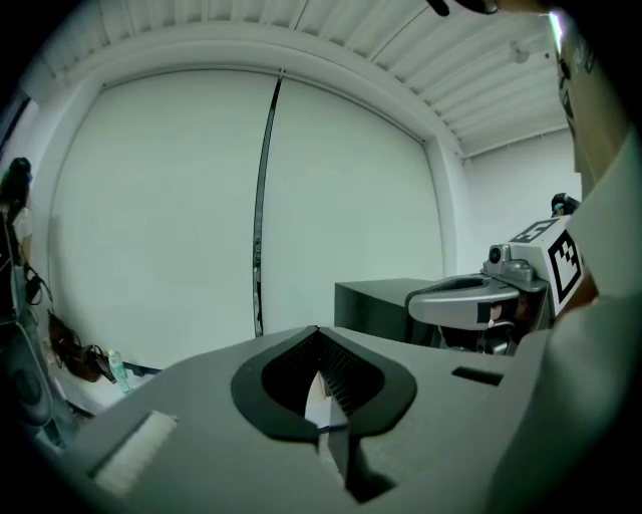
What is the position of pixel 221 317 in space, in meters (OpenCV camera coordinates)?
(-0.482, 0.316, 0.637)

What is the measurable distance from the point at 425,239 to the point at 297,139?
4.579ft

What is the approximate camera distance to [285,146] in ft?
2.652

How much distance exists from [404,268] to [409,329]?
108.0 cm

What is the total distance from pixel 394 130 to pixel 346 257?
1479 mm

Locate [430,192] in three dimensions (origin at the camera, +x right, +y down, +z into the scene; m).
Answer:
(1.226, -0.675, 1.373)

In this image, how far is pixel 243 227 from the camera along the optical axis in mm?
693

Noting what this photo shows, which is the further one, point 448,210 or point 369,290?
point 448,210

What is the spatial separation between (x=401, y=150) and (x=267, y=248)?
5.113 feet

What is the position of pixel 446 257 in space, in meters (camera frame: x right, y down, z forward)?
(1.331, 0.040, 1.303)

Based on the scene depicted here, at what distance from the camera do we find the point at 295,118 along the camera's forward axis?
0.829 m

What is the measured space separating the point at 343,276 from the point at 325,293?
0.518 ft

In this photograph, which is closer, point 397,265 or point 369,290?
point 369,290

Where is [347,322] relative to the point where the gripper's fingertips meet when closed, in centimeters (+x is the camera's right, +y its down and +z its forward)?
(8.1, 16.3, 33.5)

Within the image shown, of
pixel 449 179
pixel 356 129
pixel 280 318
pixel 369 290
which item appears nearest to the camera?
pixel 369 290

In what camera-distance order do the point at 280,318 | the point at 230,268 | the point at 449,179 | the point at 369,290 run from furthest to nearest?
the point at 449,179
the point at 280,318
the point at 230,268
the point at 369,290

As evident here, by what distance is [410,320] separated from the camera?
0.230 metres

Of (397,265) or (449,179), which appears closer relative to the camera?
(397,265)

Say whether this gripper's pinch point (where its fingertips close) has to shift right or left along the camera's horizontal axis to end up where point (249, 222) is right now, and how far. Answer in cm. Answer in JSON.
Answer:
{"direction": "left", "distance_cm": 35.5}

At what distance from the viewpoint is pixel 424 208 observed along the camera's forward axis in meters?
1.303

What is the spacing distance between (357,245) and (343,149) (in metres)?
0.711

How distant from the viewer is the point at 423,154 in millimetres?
1397

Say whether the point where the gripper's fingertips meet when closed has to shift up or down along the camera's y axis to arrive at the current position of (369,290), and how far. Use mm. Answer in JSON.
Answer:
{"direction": "down", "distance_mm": 48}

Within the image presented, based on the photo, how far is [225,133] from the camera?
635 millimetres

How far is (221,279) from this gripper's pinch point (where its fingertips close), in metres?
0.721

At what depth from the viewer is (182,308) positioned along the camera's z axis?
0.559m

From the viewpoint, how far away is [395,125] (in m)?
1.243
